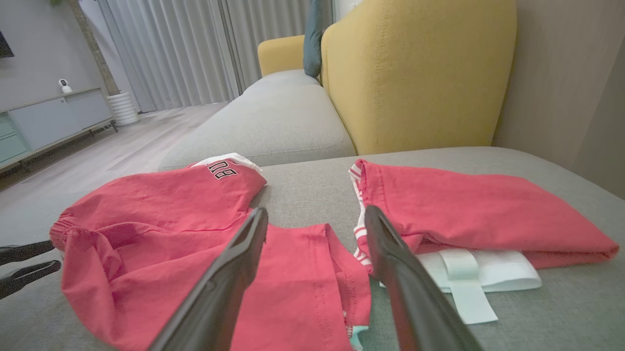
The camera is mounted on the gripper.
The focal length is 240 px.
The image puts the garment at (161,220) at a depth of 0.3 m.
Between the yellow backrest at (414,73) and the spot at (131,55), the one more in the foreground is the yellow backrest at (414,73).
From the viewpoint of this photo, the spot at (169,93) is 3.4 m away.
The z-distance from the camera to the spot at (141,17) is 2.9 m.
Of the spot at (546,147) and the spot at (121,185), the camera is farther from the spot at (546,147).
